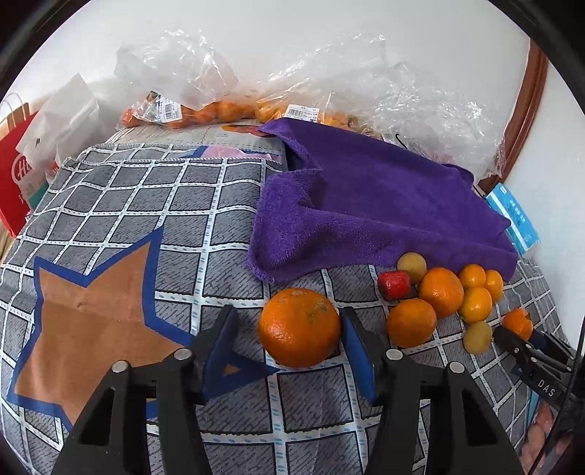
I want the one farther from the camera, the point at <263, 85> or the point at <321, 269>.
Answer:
The point at <263, 85>
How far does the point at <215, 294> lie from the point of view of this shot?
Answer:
0.123m
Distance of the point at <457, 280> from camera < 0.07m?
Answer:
Nope
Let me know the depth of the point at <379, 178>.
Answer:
0.264m
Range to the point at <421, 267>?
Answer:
0.149m
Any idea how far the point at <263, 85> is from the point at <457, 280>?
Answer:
0.399m
